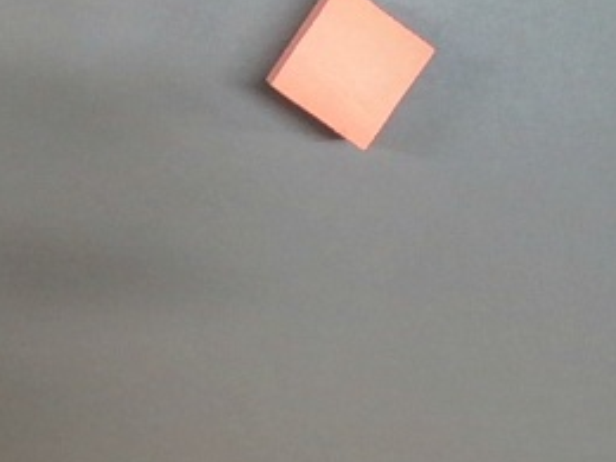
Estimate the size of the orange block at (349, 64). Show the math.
Real span ≈ 6.0 cm
Edges: (314, 114), (385, 14)
Span in pixels = √((385 - 314)² + (114 - 14)²) = 123 px
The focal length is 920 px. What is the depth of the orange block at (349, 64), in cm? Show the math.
Distance from the camera = focal length × real span / span in pixels = 920 × 6.0 / 123 = 44.9 cm
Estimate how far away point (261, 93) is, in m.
0.525
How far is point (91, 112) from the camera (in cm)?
53.2
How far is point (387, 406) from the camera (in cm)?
57.3
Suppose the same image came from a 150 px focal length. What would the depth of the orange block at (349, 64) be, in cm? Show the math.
Distance from the camera = focal length × real span / span in pixels = 150 × 6.0 / 123 = 7.3 cm
